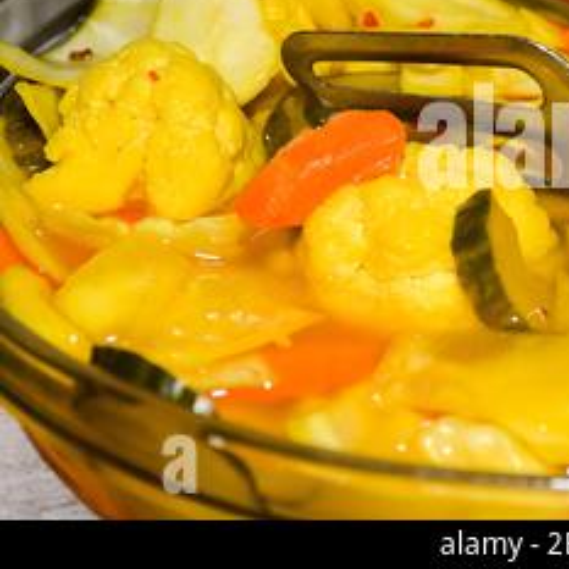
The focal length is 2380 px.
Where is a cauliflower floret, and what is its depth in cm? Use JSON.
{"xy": [411, 240], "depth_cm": 47.9}
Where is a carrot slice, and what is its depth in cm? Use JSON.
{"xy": [313, 365], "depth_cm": 46.7}
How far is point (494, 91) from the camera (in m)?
0.536
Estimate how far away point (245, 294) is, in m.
0.480
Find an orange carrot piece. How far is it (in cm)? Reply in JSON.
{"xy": [321, 167], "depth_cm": 49.4}
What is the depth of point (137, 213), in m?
0.506
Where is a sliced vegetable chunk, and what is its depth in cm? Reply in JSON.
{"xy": [533, 387], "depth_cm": 44.3}
